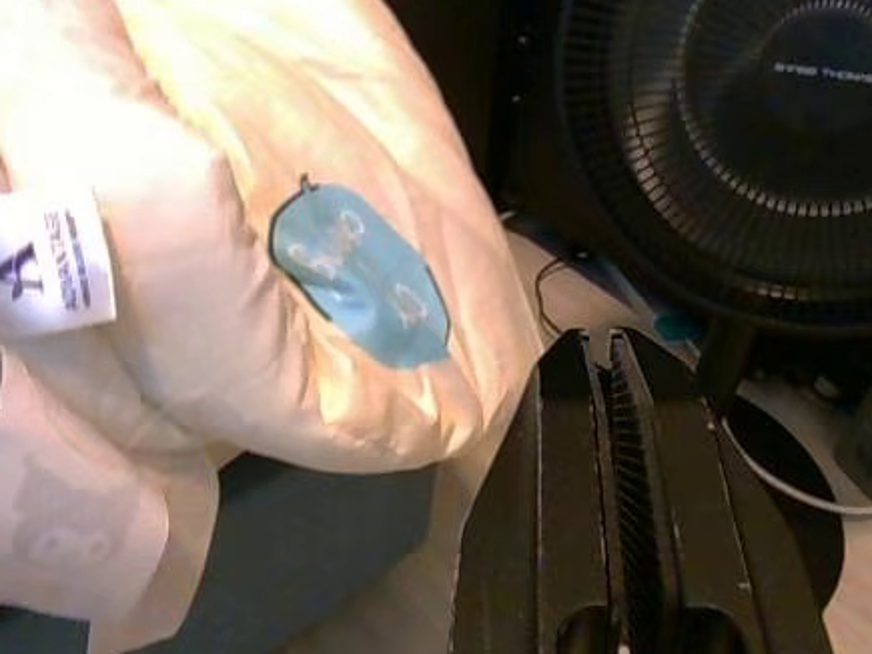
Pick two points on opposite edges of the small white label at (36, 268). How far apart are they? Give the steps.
Real size ≈ 3.9 cm
Opposite edges: (22, 192), (49, 332)
Size in the image = √((49 - 22)² + (332 - 192)²) = 143 px
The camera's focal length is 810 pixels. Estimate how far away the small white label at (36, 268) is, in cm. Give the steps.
Depth = focal length · real size / size in the image = 810 · 3.9 / 143 = 22.1 cm
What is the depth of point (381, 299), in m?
0.333
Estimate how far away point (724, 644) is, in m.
0.069
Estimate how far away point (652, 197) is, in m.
0.566
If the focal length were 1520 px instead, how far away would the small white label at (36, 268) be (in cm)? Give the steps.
Depth = focal length · real size / size in the image = 1520 · 3.9 / 143 = 41.5 cm
